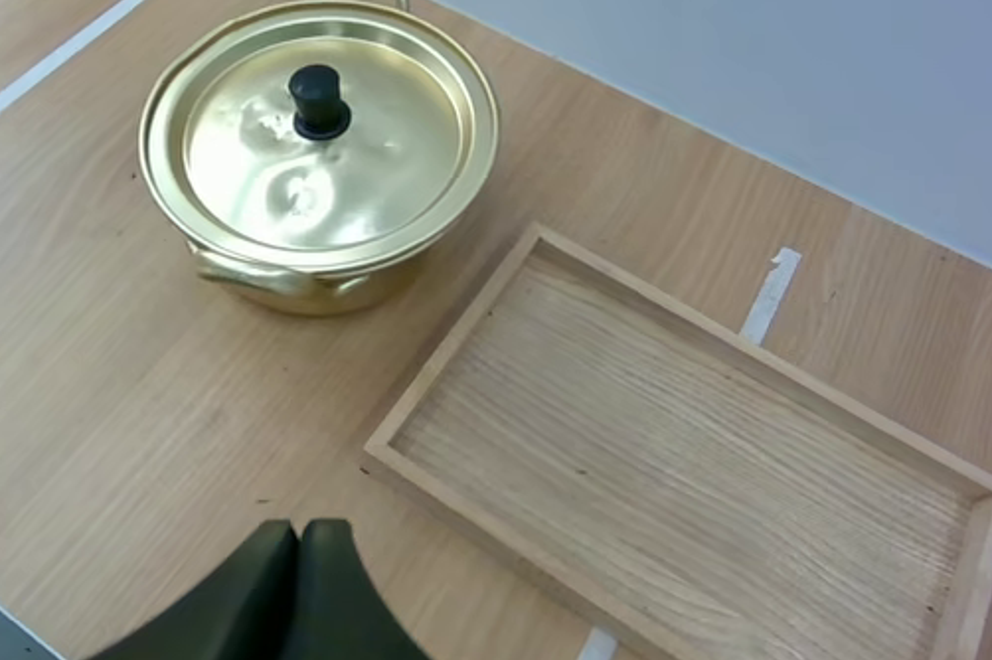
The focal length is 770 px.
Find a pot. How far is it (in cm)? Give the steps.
Position in the image: (321, 139)
Opposite edges: (183, 232), (475, 61)
Apparent size = √((475 - 183)² + (232 - 61)²) = 338 px
Real size ≈ 16.7 cm
Distance = focal length · real size / apparent size = 770 · 16.7 / 338 = 38.0 cm
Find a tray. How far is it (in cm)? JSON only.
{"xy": [702, 457], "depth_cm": 37.0}
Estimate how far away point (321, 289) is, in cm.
34.1
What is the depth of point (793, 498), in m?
0.36
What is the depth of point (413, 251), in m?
0.34
